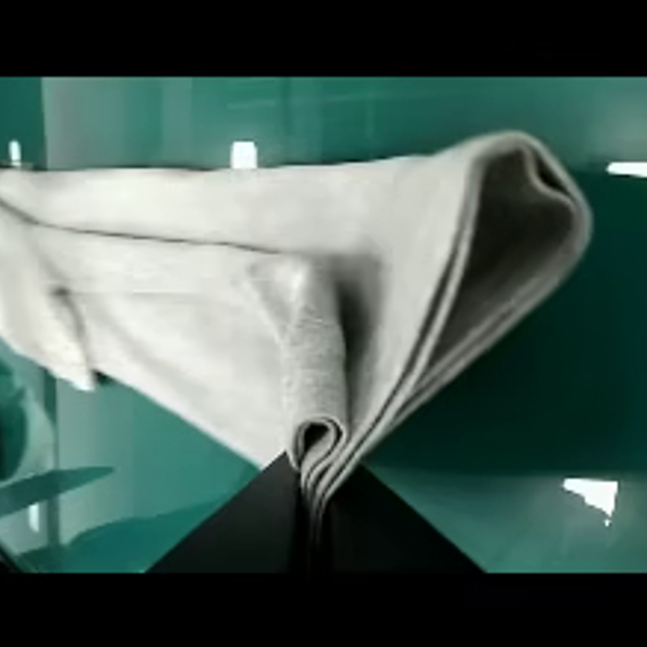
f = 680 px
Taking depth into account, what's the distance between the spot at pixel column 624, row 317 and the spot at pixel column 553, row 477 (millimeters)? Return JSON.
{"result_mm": 51}

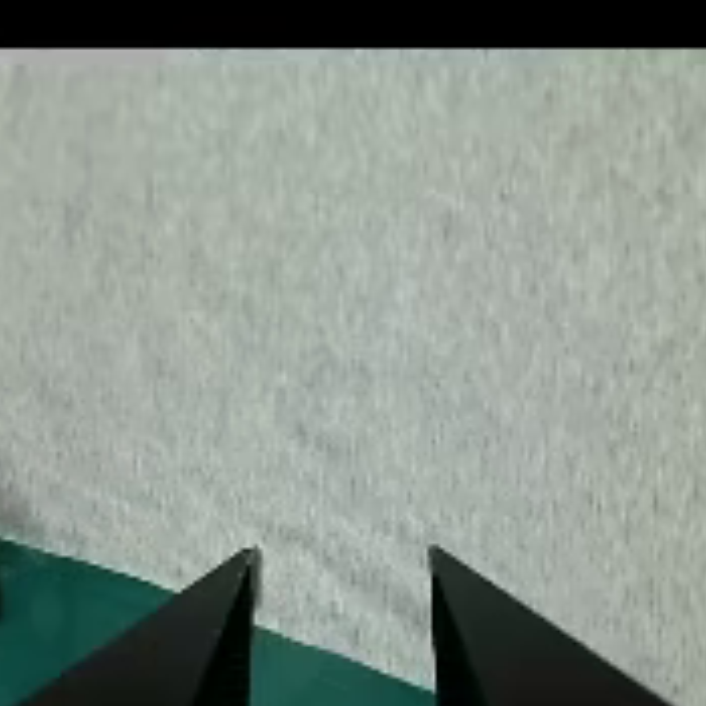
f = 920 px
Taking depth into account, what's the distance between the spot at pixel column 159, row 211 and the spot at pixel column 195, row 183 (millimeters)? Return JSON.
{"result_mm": 17}

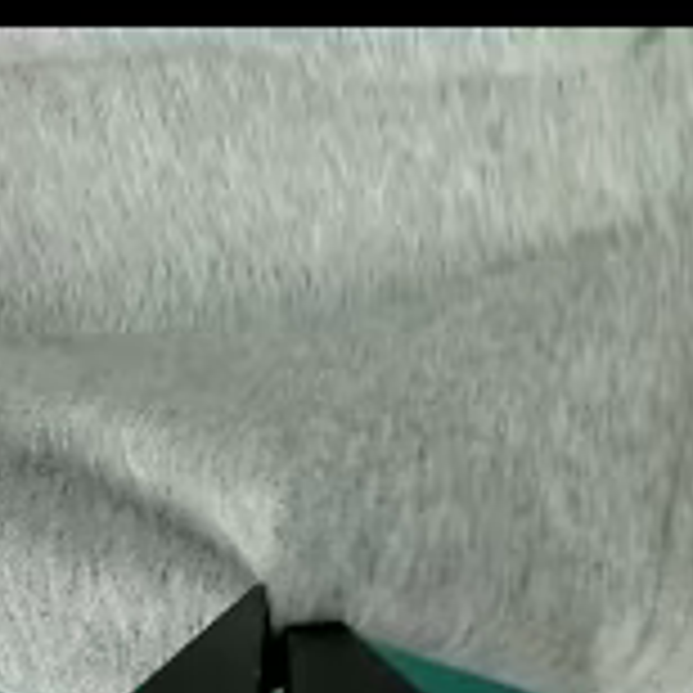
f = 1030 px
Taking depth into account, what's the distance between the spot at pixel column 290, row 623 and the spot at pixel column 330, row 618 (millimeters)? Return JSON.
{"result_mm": 6}

